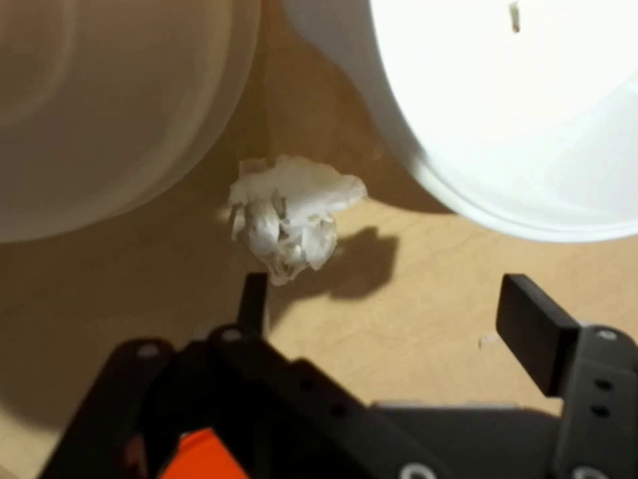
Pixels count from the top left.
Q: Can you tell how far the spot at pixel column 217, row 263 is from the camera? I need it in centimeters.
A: The spot at pixel column 217, row 263 is at a depth of 25.8 centimeters.
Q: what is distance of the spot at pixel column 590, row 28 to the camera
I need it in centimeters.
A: Seen from the camera, the spot at pixel column 590, row 28 lies at a depth of 23.7 centimeters.
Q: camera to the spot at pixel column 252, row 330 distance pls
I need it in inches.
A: In this image, the depth of the spot at pixel column 252, row 330 is roughly 4.8 inches.
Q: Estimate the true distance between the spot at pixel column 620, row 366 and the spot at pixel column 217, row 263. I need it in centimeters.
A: The distance separating the spot at pixel column 620, row 366 and the spot at pixel column 217, row 263 is roughly 19.2 centimeters.
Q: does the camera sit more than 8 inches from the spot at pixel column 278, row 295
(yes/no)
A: yes
